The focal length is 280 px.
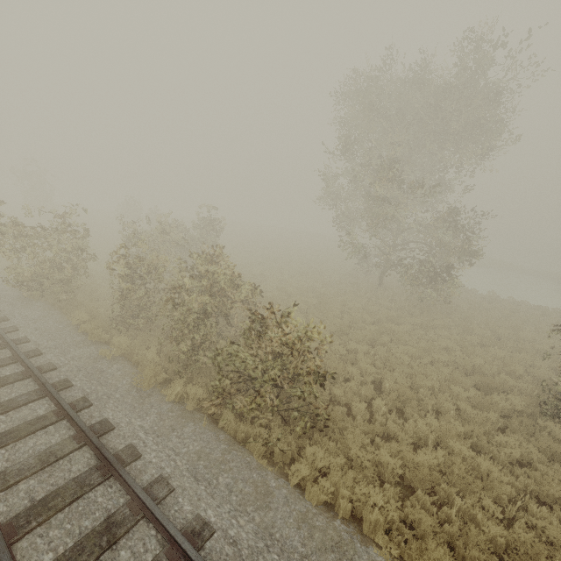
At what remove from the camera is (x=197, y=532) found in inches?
171

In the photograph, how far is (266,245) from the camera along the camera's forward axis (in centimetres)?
3394

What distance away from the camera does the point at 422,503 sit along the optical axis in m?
5.81

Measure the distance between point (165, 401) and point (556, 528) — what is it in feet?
28.3

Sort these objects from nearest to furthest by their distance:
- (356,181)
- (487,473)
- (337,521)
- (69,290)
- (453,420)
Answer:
1. (337,521)
2. (487,473)
3. (453,420)
4. (69,290)
5. (356,181)

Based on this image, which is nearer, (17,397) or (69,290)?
(17,397)

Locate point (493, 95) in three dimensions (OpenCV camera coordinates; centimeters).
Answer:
(1098, -953, 1448)

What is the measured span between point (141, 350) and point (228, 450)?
5337 millimetres

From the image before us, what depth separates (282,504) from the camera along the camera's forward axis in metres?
5.11

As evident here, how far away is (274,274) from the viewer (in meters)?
21.5

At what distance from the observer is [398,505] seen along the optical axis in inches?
211

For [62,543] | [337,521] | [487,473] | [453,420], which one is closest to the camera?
[62,543]

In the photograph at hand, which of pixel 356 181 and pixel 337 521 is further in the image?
pixel 356 181

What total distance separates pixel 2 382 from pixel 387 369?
454 inches

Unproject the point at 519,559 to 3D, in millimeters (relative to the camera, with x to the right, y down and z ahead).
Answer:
(4125, 4821, 4844)

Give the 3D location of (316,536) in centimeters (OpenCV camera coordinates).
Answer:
(61, 426, 468)

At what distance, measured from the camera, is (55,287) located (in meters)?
11.9

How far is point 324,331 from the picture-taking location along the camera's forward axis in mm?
12102

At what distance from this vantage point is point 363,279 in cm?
2320

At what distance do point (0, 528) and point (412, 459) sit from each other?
8.02m

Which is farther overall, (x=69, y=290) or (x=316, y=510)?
(x=69, y=290)

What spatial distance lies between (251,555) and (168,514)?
4.82 feet
